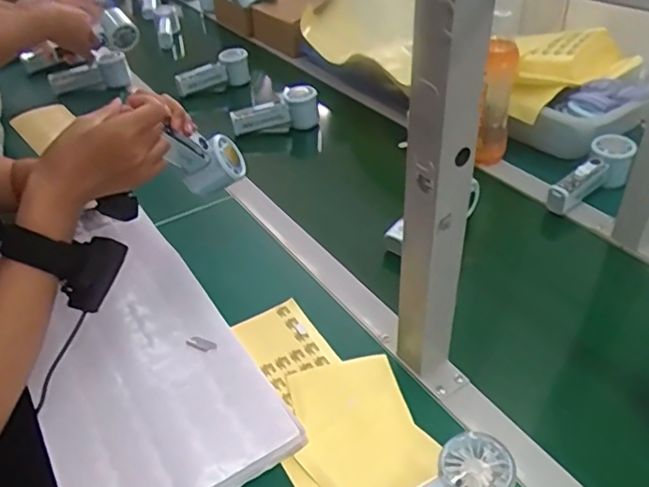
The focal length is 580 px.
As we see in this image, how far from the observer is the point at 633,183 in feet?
2.276

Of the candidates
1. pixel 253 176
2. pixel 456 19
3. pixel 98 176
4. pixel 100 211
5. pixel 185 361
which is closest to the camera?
pixel 456 19

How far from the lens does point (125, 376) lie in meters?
0.576

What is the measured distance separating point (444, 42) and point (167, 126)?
334 millimetres

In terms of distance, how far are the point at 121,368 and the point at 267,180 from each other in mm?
599

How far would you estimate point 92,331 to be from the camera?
1.791 ft

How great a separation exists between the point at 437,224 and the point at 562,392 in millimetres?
618

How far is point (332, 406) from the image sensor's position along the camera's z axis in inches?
21.81

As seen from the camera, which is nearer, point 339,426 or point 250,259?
point 339,426

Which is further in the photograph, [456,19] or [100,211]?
[100,211]

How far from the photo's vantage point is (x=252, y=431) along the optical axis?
1.711 feet

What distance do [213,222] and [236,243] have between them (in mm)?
72

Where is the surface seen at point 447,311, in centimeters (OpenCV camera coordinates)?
(11.5, 6.4, 53.9)

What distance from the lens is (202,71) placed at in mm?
1167

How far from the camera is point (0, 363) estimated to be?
18.47 inches

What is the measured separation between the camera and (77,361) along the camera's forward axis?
0.551 metres

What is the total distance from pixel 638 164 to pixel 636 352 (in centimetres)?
29.3

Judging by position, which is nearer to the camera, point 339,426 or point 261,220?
point 339,426

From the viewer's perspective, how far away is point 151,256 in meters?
0.650

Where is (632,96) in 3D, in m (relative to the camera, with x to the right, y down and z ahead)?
(0.477, -0.227, 0.891)

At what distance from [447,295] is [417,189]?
0.122 metres

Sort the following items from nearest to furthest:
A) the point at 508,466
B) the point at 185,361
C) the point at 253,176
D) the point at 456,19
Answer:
1. the point at 456,19
2. the point at 508,466
3. the point at 185,361
4. the point at 253,176

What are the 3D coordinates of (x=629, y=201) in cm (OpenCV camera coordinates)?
(37.3, -5.1, 70.3)
